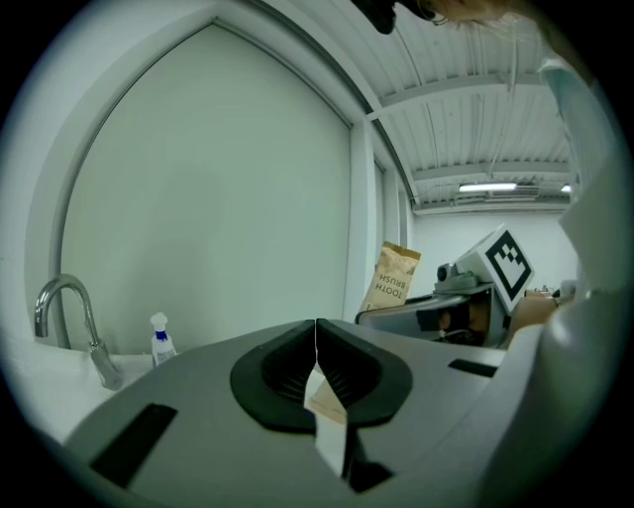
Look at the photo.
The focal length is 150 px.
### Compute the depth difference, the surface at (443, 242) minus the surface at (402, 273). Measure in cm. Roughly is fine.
~251 centimetres

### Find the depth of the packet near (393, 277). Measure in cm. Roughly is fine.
~16 centimetres

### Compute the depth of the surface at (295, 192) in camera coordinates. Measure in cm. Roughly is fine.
~74 centimetres

